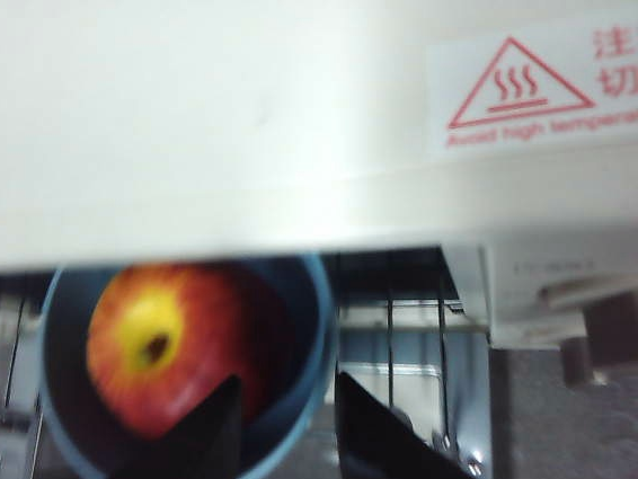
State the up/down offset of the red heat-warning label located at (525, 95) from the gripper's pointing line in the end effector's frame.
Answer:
Up 69 millimeters.
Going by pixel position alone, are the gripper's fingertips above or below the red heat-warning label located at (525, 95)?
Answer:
Below.
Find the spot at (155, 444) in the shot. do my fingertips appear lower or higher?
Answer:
Higher.
